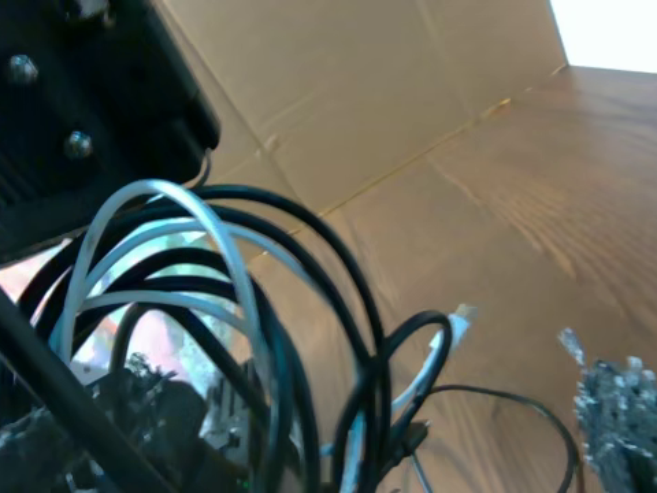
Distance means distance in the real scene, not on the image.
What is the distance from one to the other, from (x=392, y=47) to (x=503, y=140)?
0.864ft

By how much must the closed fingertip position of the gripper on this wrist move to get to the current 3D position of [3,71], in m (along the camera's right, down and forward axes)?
(-0.077, -0.073, 0.007)

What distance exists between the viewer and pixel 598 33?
0.734m

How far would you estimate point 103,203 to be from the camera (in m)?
0.119

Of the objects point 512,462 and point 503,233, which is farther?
point 503,233

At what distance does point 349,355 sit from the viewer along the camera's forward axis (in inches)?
21.33

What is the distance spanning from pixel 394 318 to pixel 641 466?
1.572 ft

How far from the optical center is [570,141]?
63.7 cm

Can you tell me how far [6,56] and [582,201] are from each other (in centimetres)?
56.8

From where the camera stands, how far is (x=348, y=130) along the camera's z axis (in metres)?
0.858

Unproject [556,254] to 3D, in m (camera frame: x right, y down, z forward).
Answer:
(0.254, 0.008, 0.480)

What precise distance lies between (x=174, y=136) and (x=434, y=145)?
0.824 meters

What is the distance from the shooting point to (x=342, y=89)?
823mm

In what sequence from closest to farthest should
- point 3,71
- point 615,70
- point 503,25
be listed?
point 3,71 → point 615,70 → point 503,25

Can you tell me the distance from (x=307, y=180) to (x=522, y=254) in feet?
1.606

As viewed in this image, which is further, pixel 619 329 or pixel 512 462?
pixel 619 329

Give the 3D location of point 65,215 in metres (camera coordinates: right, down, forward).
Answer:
(-0.063, -0.007, 0.109)

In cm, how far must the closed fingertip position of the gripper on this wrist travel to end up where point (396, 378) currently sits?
39.9

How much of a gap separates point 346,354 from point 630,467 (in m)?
0.478

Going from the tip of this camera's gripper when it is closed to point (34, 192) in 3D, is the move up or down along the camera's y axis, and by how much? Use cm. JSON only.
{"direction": "up", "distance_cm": 4.7}

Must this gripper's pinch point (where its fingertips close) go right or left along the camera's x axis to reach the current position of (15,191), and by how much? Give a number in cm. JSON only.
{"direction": "left", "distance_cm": 7.5}

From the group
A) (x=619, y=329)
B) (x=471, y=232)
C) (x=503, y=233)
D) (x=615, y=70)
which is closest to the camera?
(x=619, y=329)

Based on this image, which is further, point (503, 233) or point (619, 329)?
point (503, 233)

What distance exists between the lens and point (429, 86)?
84.4 centimetres

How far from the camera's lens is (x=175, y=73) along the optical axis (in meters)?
0.133

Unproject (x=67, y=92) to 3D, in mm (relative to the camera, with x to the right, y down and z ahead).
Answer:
(-66, -39, 115)

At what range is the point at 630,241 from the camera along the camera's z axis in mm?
436
